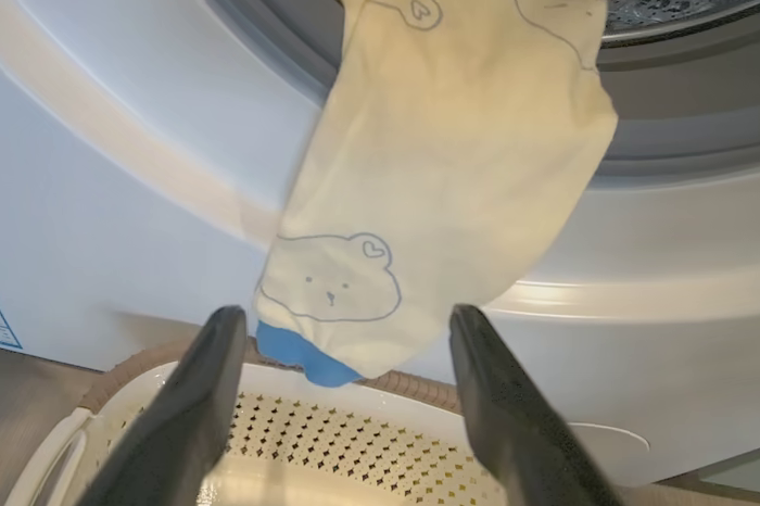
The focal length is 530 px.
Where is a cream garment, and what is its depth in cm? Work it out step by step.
Position in the image: (469, 119)
Opposite edges: (315, 130), (583, 189)
Span in the image = √((583 − 315)² + (189 − 130)²) = 274 px
Actual span ≈ 10.4 cm
Distance = focal length × actual span / span in the image = 530 × 10.4 / 274 = 20.1 cm
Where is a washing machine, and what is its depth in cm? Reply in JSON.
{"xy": [30, 38], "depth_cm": 18.9}
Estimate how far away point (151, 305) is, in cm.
30.7
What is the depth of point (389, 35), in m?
0.182
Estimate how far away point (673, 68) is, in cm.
22.2
